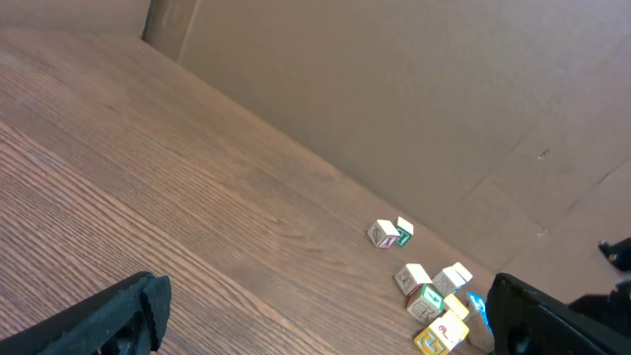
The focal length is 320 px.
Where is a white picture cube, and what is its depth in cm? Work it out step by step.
Location: (412, 277)
Edges: (399, 284), (424, 270)
Size in the image = √((424 − 399)² + (284 − 270)²) = 29 px
Real size ≈ 3.8 cm
Distance from the camera = focal length × real size ÷ size in the image = 320 × 3.8 ÷ 29 = 41.9 cm
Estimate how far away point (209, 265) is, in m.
0.298
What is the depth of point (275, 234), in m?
0.383
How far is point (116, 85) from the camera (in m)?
0.467
